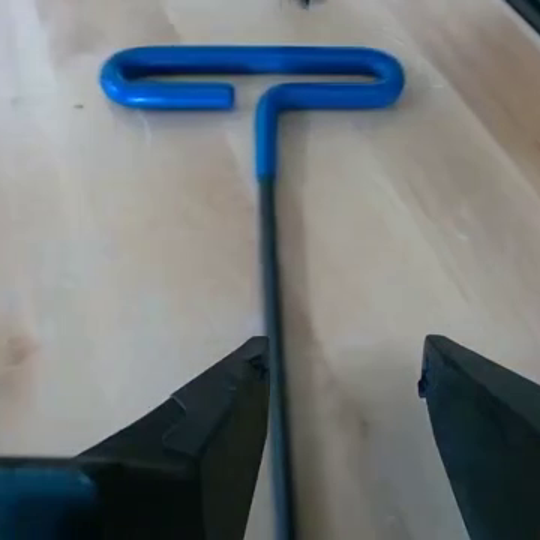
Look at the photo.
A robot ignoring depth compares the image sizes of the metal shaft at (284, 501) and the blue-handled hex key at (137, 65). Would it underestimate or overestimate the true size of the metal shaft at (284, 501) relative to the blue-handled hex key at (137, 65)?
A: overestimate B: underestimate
A
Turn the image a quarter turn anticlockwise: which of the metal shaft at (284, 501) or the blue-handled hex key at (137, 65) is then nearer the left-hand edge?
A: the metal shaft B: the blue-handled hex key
B
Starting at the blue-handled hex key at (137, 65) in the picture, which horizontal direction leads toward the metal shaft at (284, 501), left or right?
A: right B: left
A
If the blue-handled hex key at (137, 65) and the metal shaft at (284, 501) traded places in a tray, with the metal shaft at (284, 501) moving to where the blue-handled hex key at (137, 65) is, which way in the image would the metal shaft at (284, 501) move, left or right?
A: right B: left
B
